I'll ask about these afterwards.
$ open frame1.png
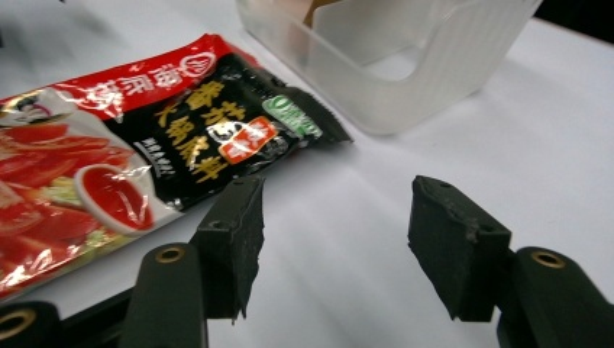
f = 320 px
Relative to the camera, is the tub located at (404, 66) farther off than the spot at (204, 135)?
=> Yep.
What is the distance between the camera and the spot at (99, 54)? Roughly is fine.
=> Estimated at 0.29 m.
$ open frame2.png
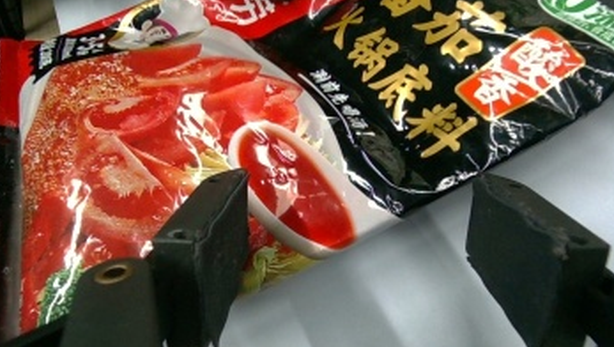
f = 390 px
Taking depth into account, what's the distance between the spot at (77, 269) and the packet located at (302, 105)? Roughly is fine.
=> 0.08 m
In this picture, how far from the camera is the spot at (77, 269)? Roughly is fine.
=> 0.10 m.
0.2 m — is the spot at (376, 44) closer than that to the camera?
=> Yep.
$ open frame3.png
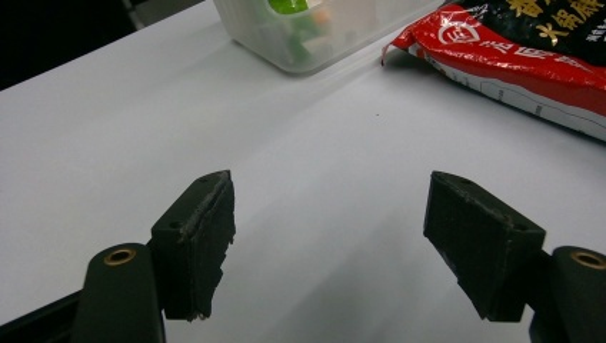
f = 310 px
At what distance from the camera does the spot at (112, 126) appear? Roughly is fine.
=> About 0.24 m.
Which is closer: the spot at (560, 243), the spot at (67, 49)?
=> It looks like the spot at (560, 243) is nearer.
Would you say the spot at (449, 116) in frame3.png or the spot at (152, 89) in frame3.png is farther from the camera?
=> I'd go with the spot at (152, 89) in frame3.png.
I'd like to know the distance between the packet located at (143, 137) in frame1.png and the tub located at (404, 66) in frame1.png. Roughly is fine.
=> Around 0.22 m.
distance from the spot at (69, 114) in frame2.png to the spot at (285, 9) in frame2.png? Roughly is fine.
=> Looks like 0.09 m.
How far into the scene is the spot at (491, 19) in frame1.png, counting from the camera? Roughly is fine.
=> Maybe 0.18 m.
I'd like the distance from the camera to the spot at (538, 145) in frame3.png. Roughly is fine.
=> Somewhere near 0.16 m.
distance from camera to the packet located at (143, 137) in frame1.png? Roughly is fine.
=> That's 0.20 m.
